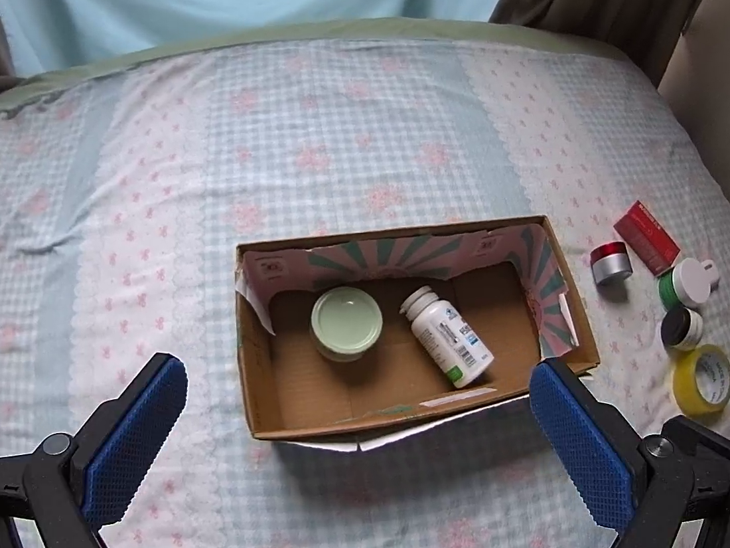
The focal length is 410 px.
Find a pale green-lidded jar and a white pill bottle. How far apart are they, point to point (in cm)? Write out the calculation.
Pale green-lidded jar: at (346, 325), depth ≈ 39.1 cm
White pill bottle: at (446, 337), depth ≈ 38.7 cm
Offset across the image ≈ 9.9 cm
Depth offset = 39.1 − 38.7 = 0.4 cm
Straight-line distance = √(offset across the image² + depth offset²) = √(9.9² + 0.4²) = 9.9 cm
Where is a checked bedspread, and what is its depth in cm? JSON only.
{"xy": [93, 236], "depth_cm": 46.1}
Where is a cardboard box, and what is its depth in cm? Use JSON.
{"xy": [253, 368], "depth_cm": 32.9}
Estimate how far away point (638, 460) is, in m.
0.062
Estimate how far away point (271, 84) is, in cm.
60.3
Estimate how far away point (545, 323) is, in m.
0.409
